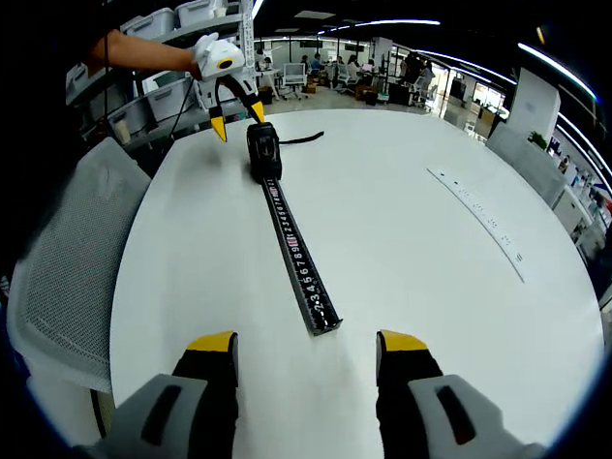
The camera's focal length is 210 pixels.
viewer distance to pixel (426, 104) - 3949mm.
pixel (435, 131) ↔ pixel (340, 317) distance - 734mm.
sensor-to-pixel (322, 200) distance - 286mm.
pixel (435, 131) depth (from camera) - 571mm.
